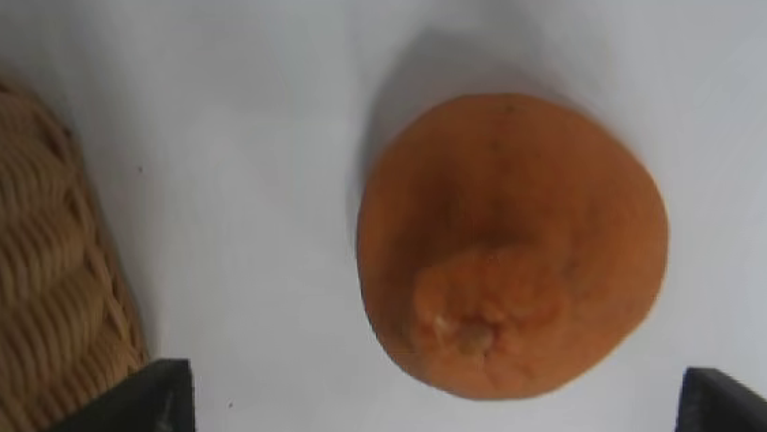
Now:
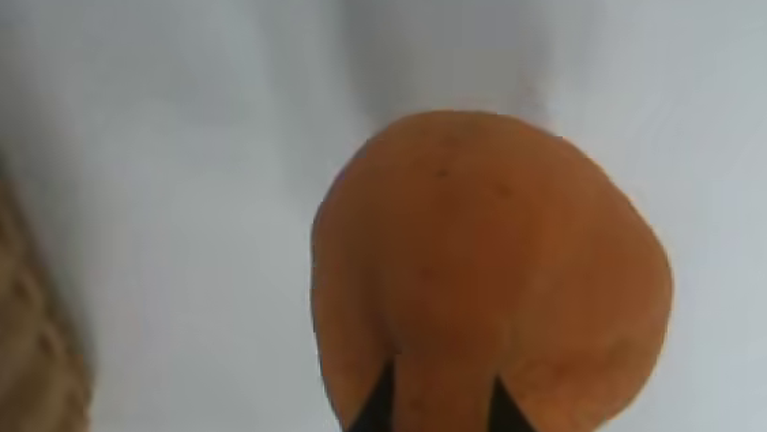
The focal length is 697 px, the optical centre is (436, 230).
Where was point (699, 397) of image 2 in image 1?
[761, 370]
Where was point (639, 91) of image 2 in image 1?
out of view
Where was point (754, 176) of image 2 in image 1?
out of view
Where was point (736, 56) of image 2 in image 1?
out of view
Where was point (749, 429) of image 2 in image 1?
out of view
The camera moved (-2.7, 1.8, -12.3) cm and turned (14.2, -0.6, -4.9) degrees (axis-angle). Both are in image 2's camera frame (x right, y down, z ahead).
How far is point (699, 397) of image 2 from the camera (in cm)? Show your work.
In image 1: (761, 370)
Lens distortion: small
Without the rotation = (761, 370) rotated by (-14.2, 0.6, 4.9) degrees = (778, 596)
Disparity in y = 596 − 397 = 199 px
Pixels from centre = 596 − 230 = 366 px
Depth = (focal length × move down − pixels from centre × move ahead) / disparity = (697 × 1.8 − 366 × (-12.3)) / 199 = (1254.6 − (-4501.8)) / 199 = 5756.4 / 199 = 28.9 cm
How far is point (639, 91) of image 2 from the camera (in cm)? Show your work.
In image 1: out of view, so can't triangulate
Depth by eye ≈ 26.7 cm
